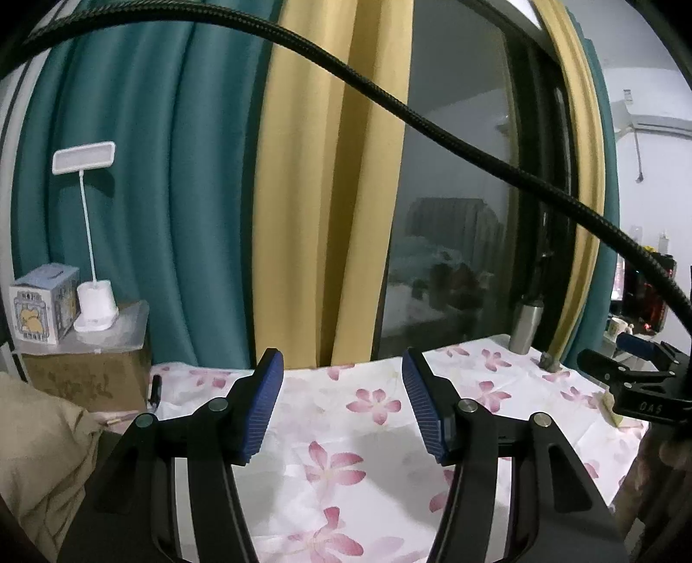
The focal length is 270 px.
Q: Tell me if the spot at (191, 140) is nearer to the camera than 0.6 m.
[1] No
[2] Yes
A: 2
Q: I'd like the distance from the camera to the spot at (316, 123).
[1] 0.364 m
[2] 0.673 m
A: 1
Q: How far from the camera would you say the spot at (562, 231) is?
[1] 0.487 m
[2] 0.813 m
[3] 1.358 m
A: 2
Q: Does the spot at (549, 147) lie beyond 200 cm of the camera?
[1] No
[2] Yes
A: 1
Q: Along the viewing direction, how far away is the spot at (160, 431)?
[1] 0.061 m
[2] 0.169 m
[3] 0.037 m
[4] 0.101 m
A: 1
